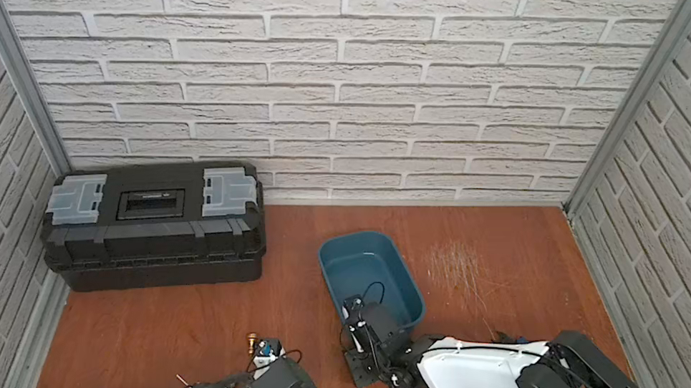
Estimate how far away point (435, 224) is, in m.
1.203
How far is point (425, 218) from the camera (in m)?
1.219
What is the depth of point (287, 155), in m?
1.171
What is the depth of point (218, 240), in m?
0.963
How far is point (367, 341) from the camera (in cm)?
77.5
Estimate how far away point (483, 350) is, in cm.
61.6
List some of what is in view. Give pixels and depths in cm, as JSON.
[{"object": "black toolbox grey latches", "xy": [174, 225], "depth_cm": 95.4}]
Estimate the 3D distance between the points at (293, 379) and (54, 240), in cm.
57.0
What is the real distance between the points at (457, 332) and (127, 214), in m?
0.675
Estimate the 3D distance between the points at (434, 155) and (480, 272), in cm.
28.2
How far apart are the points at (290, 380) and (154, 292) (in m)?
0.542
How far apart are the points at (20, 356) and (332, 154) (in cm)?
77.1
